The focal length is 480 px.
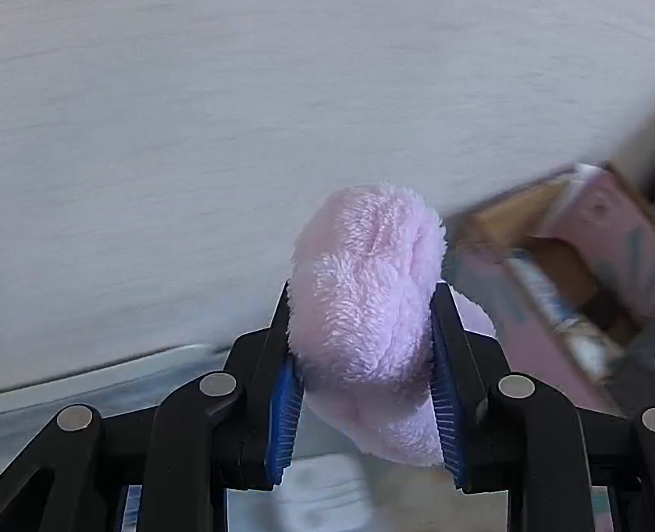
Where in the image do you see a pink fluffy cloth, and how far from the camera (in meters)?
[368, 291], 0.108 meters

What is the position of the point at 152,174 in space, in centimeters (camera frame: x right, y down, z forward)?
(-8.2, -4.0, 21.2)

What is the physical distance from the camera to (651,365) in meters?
0.326

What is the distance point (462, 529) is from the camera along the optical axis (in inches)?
12.70

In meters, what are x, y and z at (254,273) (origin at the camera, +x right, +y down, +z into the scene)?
(-0.048, 0.005, 0.315)

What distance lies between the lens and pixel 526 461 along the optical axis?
0.204ft

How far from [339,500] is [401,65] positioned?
301 mm

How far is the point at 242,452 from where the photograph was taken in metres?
0.072

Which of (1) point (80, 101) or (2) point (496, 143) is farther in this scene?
(2) point (496, 143)

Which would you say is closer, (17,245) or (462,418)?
(462,418)

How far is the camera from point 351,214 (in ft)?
0.393

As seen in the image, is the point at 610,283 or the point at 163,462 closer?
the point at 163,462

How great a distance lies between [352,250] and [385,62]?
0.426 feet

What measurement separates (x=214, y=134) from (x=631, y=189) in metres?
0.375

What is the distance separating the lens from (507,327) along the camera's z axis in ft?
1.154

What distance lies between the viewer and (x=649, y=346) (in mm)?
336

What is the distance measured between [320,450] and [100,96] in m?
0.295

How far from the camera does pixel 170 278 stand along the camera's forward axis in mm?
284
